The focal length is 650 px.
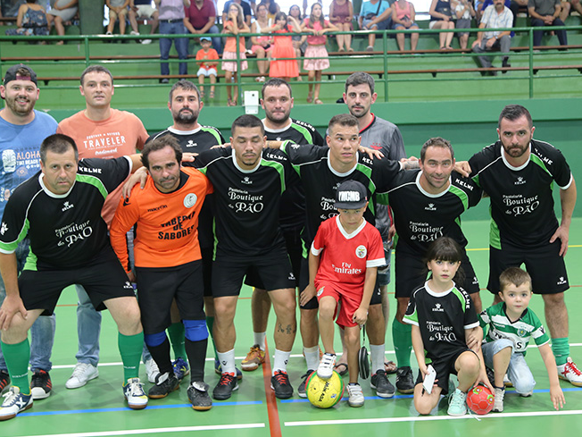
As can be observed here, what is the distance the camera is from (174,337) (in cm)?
572

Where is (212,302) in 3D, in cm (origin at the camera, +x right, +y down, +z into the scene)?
(-68, 73, 564)

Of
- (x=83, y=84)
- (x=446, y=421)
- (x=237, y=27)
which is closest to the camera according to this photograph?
(x=446, y=421)

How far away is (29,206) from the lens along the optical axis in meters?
4.82

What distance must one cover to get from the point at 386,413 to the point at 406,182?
1820 mm

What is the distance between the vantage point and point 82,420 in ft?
16.0

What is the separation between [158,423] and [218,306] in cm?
101

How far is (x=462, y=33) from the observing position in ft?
52.1

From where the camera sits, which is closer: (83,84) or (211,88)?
(83,84)

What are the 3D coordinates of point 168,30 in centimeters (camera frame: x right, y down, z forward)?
(-280, -428, 1476)

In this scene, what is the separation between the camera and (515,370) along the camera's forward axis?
16.6 feet

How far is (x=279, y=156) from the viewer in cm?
541

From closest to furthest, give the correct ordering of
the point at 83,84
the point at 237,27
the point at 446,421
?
the point at 446,421, the point at 83,84, the point at 237,27

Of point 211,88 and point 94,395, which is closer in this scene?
point 94,395

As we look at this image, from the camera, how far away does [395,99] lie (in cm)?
1515

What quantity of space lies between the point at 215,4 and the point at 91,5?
3.07 metres

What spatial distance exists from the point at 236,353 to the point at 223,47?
32.5 ft

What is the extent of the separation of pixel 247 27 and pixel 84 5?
4.65 metres

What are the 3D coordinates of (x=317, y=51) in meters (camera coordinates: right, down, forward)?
(0.57, -3.61, 13.95)

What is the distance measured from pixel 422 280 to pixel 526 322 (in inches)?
33.7

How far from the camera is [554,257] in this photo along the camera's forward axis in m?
5.46

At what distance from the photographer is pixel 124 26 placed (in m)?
16.0
